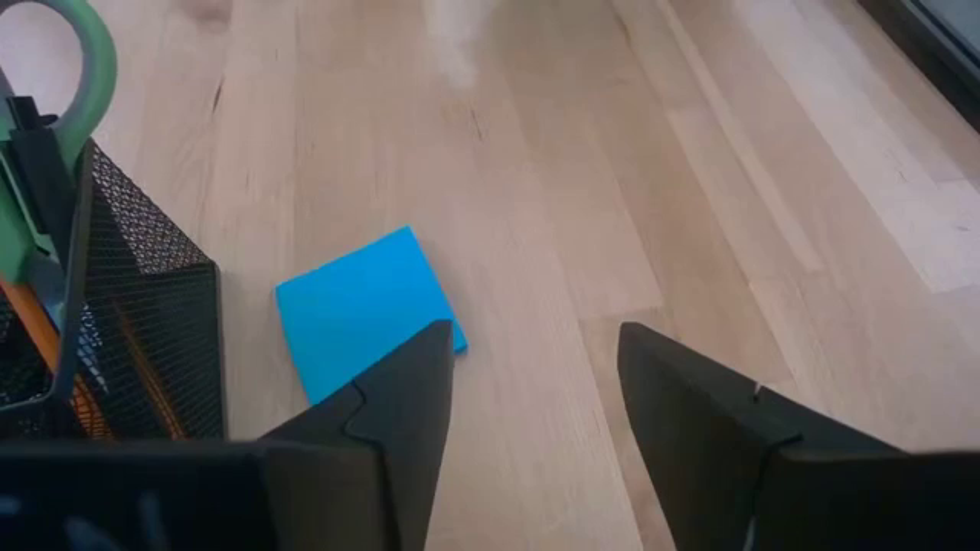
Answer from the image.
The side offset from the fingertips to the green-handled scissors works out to 14.5 centimetres left.
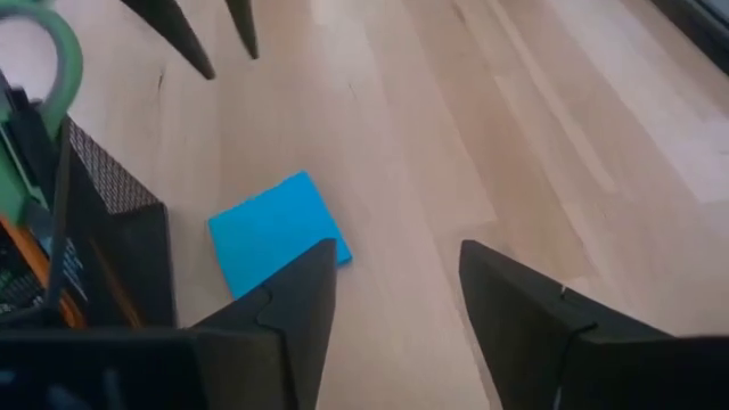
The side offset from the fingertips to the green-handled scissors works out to 16.7 centimetres left.
